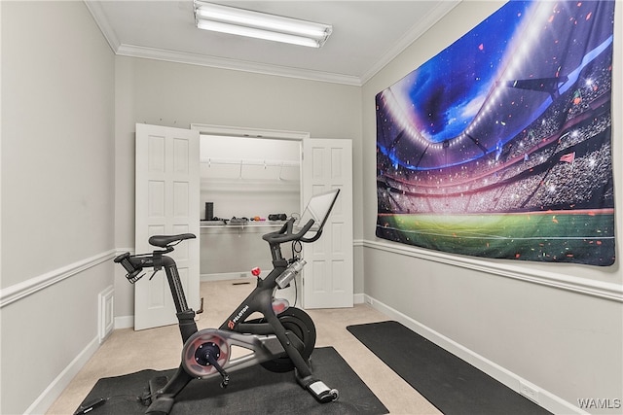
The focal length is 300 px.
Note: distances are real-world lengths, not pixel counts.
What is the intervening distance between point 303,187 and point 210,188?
2.50 meters

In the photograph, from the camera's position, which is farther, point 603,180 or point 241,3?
point 241,3

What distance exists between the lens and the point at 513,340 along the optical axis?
208 cm

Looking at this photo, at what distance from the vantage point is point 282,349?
212 cm

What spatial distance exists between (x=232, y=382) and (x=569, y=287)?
7.42ft

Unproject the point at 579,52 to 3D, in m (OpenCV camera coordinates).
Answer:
(1.50, -0.87, 1.70)

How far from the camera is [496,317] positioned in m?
2.21

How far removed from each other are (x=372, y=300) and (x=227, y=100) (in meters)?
3.12

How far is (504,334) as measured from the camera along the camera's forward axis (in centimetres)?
214

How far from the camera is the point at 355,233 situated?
4156 mm

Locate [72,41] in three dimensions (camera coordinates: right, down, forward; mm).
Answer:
(-1822, -1269, 2307)

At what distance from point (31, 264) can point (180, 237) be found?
31.6 inches

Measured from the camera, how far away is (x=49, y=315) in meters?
1.93

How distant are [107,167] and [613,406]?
4171 mm

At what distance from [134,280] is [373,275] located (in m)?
2.80

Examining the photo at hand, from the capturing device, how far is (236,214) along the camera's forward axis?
580 centimetres

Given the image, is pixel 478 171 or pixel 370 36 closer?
pixel 478 171

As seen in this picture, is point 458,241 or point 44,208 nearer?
point 44,208

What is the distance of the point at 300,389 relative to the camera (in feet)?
6.83

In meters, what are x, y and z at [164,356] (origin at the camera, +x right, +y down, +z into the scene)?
(-1.27, 1.28, 2.60)

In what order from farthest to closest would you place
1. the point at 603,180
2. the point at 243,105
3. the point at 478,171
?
the point at 243,105 → the point at 478,171 → the point at 603,180

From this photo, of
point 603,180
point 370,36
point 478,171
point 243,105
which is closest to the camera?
point 603,180

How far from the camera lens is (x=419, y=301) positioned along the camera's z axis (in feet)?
9.95
